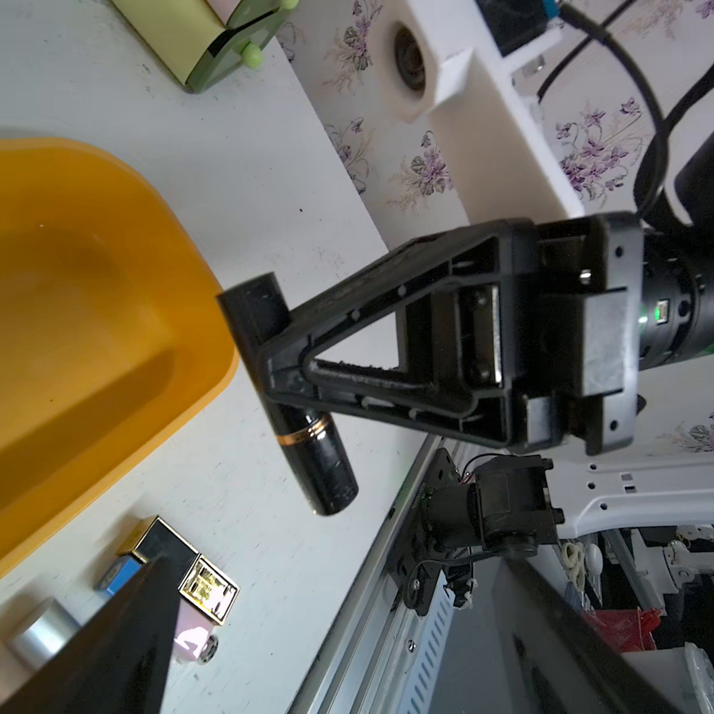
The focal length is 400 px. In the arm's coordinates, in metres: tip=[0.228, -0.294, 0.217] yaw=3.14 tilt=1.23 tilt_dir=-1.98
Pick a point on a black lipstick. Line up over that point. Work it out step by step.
Black lipstick: pixel (321, 459)
Where the gripper would land: (72, 606)
Offset right in the image ≈ 0.007 m
Offset up in the image ≈ 0.034 m
Image right, in the arm's axes = (cos(yaw), sin(yaw)) = (cos(3.14), sin(3.14)) = (-1.000, 0.002)
Image up, in the arm's axes = (-sin(yaw), cos(yaw)) = (-0.002, -1.000)
Move = offset right × image right + offset up × image up = 0.007 × (-1.000, 0.002) + 0.034 × (-0.002, -1.000) = (-0.007, -0.034) m
New position = tip + move = (0.228, -0.294) + (-0.007, -0.034) = (0.221, -0.328) m
Distance to move = √((-0.007)² + (-0.034)²) = 0.035 m
Lined up before the move (within 0.02 m)? 0.035 ≥ 0.02, so no
